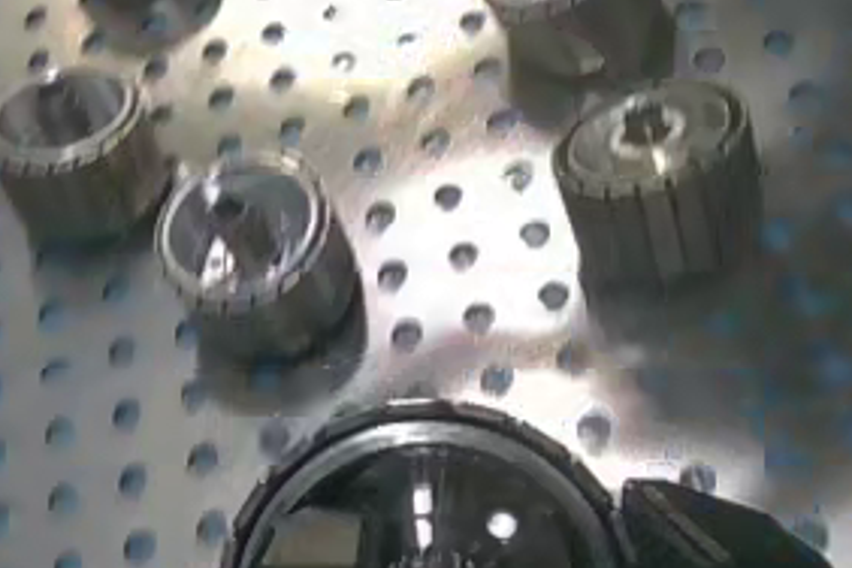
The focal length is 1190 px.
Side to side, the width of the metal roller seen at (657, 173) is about 1.4 inches.
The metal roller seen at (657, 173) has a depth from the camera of 8.6 inches.
